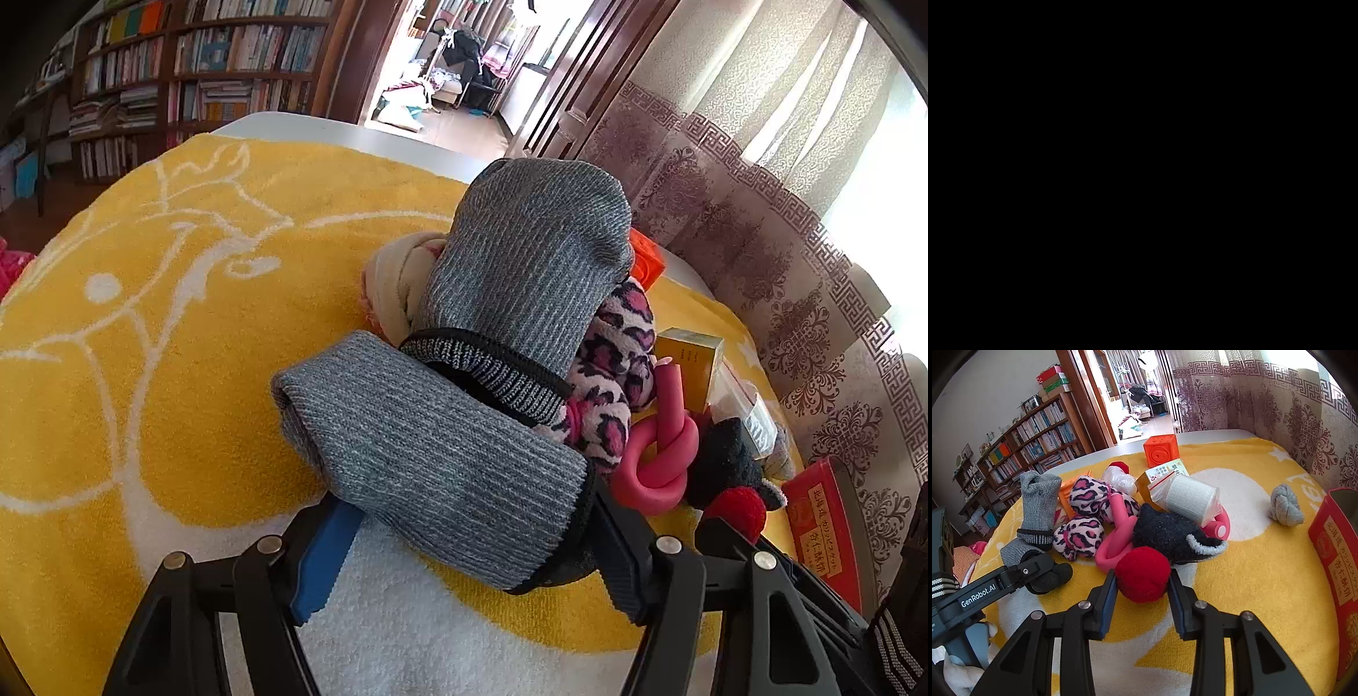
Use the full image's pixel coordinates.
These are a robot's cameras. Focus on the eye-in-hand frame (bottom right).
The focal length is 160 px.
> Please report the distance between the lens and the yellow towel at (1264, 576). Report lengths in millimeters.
115 millimeters
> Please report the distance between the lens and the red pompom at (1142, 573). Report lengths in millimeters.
102 millimeters
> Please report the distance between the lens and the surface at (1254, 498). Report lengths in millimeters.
182 millimeters
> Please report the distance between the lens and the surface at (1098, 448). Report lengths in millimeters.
1536 millimeters
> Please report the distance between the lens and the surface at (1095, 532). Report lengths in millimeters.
175 millimeters
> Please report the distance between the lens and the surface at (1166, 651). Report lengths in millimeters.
100 millimeters
